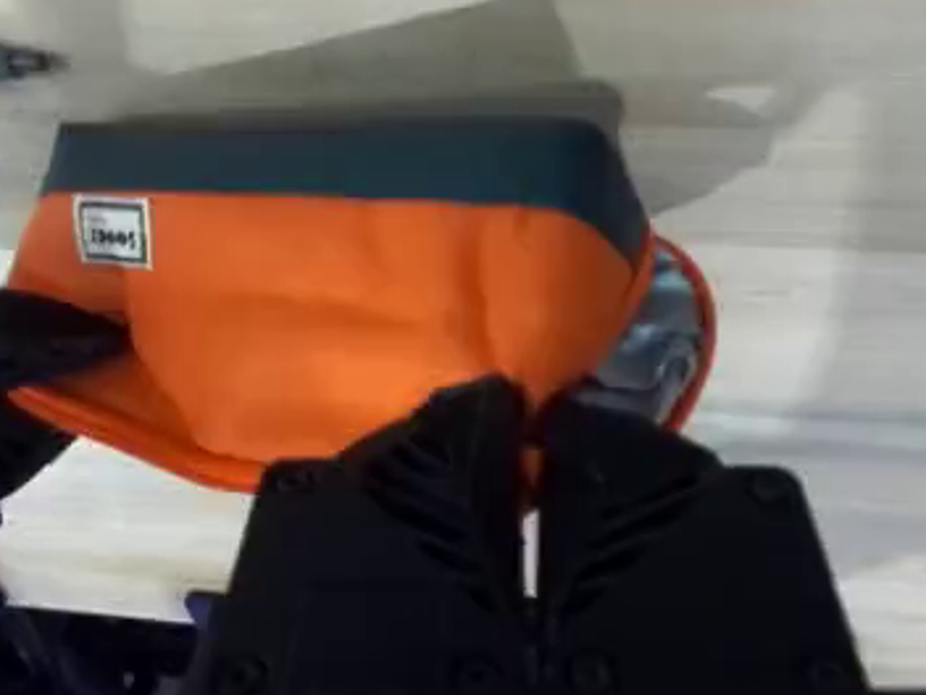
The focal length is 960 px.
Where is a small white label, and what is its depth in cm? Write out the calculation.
Location: (111, 219)
Edges: (113, 196), (113, 264)
Size in pixels = 264 - 196 = 68 px
True size ≈ 2.1 cm
Depth = focal length × true size / size in pixels = 960 × 2.1 / 68 = 29.6 cm
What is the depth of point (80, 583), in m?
0.576
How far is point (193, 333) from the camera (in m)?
0.277
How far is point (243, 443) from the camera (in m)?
0.265
